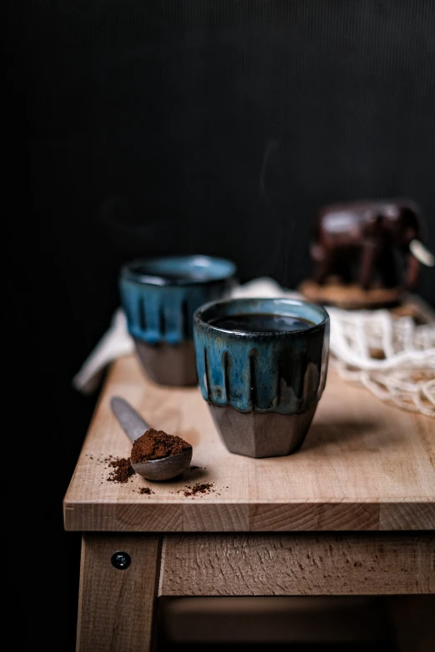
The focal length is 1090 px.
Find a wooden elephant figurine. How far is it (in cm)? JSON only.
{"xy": [369, 243], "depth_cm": 95.3}
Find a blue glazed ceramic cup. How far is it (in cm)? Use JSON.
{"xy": [262, 373], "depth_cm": 62.1}
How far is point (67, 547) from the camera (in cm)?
111.7
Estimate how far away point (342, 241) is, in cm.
96.5
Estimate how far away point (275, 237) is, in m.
1.120
